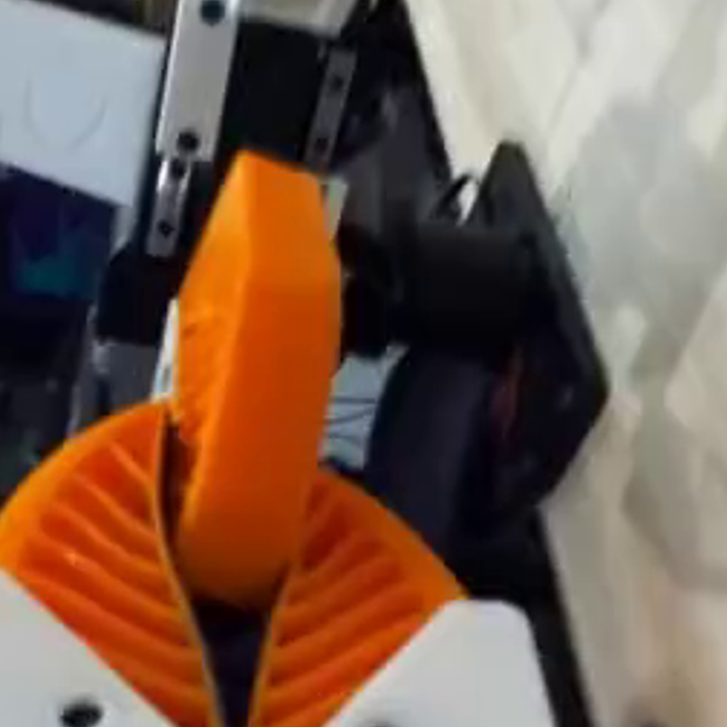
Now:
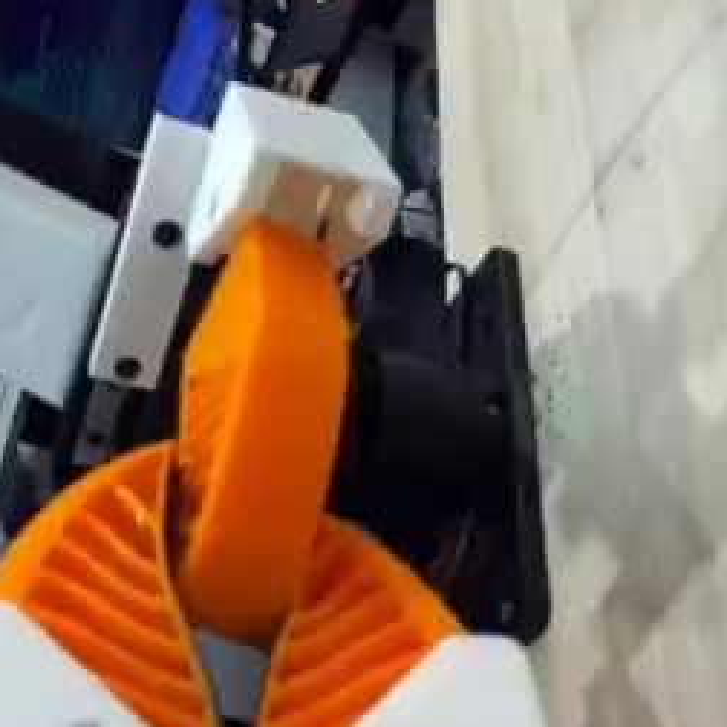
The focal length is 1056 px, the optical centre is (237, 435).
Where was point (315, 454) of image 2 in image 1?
moved
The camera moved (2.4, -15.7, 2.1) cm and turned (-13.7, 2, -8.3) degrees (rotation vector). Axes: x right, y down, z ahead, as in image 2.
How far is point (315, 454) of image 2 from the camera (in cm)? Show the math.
Match in image 1: it moved, so can't triangulate
Estimated depth ≈ 18.5 cm
